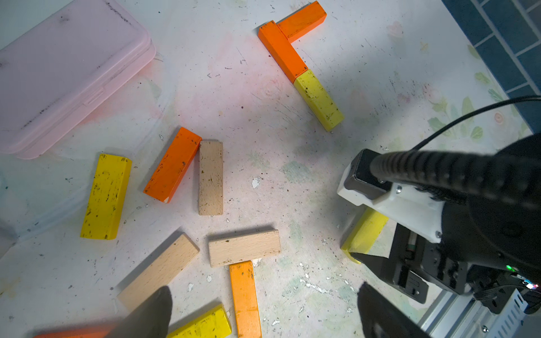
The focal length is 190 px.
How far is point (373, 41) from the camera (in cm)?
33.9
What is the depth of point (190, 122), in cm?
25.5
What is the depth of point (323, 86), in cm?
28.7
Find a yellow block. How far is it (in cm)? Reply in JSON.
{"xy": [110, 184], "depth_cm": 21.5}
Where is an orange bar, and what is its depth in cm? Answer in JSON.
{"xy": [310, 15], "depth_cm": 30.0}
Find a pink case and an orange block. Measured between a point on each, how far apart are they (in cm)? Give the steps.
Pink case: pixel (74, 59), depth: about 20.8 cm
Orange block: pixel (166, 178), depth: about 22.7 cm
Gap in the image plane: about 15.4 cm
Depth gap = 22.7 - 20.8 = 1.9 cm
Distance = sqrt(gap in the image plane^2 + depth gap^2) = sqrt(15.4^2 + 1.9^2) = 15.5 cm
